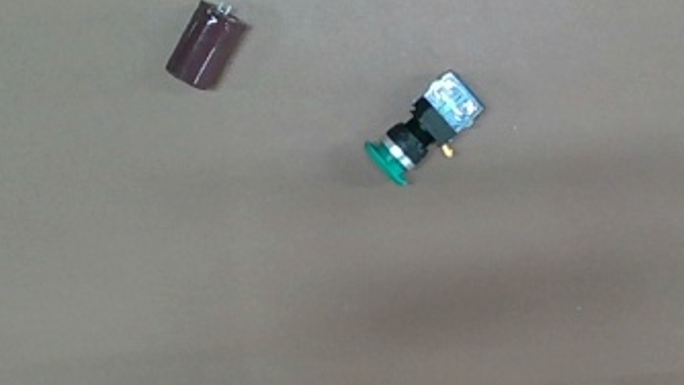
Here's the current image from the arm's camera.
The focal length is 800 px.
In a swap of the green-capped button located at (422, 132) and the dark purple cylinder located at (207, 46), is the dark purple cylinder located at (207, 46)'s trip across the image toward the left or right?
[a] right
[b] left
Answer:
a
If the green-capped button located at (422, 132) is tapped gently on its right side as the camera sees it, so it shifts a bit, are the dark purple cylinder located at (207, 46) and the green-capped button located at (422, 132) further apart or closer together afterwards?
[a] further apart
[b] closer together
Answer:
b
